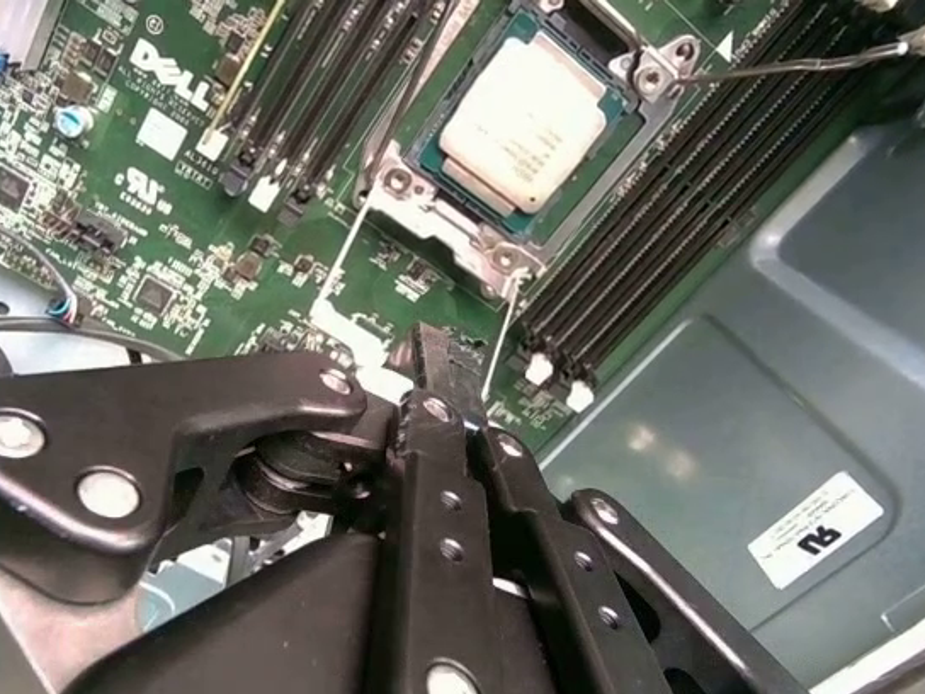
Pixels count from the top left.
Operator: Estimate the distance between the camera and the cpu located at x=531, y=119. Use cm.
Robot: About 21.0 centimetres
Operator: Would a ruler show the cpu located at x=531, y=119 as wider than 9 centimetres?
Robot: No
